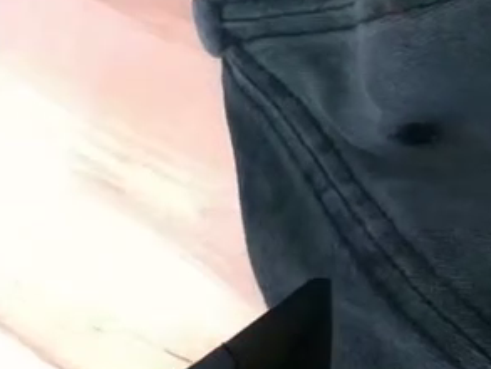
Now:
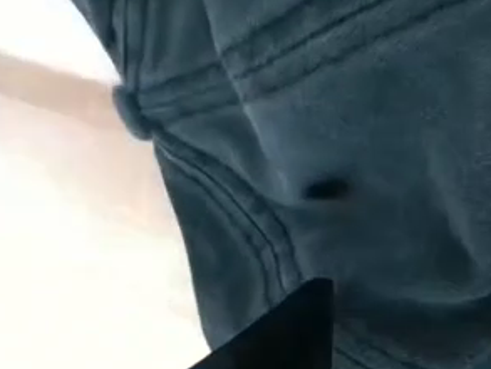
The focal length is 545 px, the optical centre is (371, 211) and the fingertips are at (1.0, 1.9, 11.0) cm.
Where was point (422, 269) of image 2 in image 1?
out of view
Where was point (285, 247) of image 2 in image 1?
[356, 191]
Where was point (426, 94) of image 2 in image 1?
out of view
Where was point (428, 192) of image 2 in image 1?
out of view
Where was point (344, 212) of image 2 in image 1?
[427, 162]
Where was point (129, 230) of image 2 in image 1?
[168, 152]
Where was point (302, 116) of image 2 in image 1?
[440, 42]
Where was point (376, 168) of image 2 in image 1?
[484, 117]
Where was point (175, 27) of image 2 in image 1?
out of view
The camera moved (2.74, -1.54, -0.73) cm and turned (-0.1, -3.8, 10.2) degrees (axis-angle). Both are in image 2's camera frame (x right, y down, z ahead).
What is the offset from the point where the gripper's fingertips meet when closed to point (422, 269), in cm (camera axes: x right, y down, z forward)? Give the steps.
In image 1: out of view, so can't triangulate
Depth ≈ 12.2 cm
Right of the camera = (x − centre x) × depth / focal length = (422 − 371) × 12.2 / 545 = 1.1 cm
Down from the camera = (y − centre y) × depth / focal length = (269 − 211) × 12.2 / 545 = 1.3 cm
From the fingertips = (right, down, depth) − fingertips = (1.1, 1.3, 12.2) − (1.0, 1.9, 11.0) = (0.1, -0.6, 1.2) cm
Between the fingers? maybe
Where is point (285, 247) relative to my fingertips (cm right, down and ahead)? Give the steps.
In image 1: (356, 191)
Lens distortion: small
Corrected for the turn = (356, 191) rotated by (0.1, 3.8, -10.2) degrees = (389, 190)
Shift in x = 389 − 285 = 104 px
Pixels from centre = 389 − 371 = 18 px
Depth = (focal length × move right − pixels from centre × move ahead) / shift = (545 × 2.74 − 18 × (-0.73)) / 104 = (1493.3 − (-13.14)) / 104 = 1506.44 / 104 = 14.5 cm
Right of the camera = (x − centre x) × depth / focal length = (285 − 371) × 14.5 / 545 = -2.3 cm
Down from the camera = (y − centre y) × depth / focal length = (247 − 211) × 14.5 / 545 = 1.0 cm
From the fingertips = (right, down, depth) − fingertips = (-2.3, 1.0, 14.5) − (1.0, 1.9, 11.0) = (-3.3, -0.9, 3.5) cm
Between the fingers? no
